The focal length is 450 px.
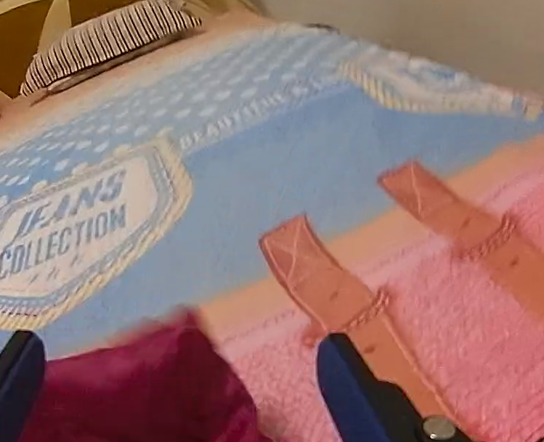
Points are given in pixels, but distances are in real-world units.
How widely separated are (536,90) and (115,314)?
4.618 ft

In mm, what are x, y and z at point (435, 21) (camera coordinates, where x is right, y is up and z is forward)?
(660, 745, 1523)

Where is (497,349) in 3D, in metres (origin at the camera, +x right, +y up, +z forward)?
(0.134, -0.072, 0.231)

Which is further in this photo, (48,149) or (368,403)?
(48,149)

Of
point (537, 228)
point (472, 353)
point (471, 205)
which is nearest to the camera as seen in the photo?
point (472, 353)

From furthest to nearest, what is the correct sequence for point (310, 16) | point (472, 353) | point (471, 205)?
1. point (310, 16)
2. point (471, 205)
3. point (472, 353)

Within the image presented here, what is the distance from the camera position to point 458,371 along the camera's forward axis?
22.8 centimetres

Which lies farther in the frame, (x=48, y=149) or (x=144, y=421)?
(x=48, y=149)

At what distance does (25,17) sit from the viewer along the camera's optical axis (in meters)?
1.34

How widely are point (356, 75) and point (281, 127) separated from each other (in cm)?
18.2

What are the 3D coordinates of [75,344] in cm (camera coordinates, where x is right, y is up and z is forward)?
(-15.3, -10.0, 32.3)

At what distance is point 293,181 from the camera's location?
0.44 m

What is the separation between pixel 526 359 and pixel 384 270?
0.401 feet

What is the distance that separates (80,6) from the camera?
1.40m

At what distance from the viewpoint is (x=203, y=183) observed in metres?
0.49

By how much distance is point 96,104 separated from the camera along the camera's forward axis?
94.3 centimetres

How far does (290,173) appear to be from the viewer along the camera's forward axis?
45.5 cm

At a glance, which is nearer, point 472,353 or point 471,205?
point 472,353

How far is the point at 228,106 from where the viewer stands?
26.29 inches

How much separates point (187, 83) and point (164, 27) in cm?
57.4

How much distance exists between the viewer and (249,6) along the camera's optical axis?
1603 mm

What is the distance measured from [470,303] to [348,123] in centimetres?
29.9

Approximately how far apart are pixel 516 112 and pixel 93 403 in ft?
1.61
